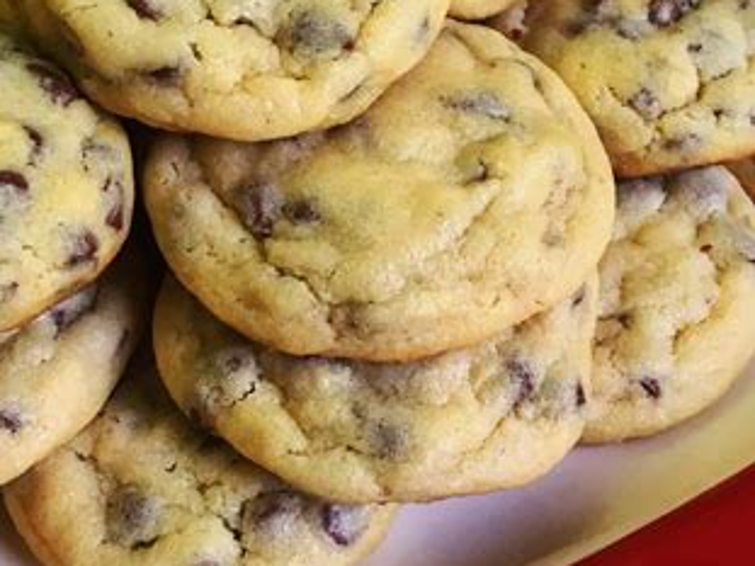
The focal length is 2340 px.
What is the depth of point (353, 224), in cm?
37.2
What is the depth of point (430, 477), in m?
0.377
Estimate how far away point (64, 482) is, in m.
0.397
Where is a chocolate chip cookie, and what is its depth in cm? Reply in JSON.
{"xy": [396, 212], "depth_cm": 37.2}
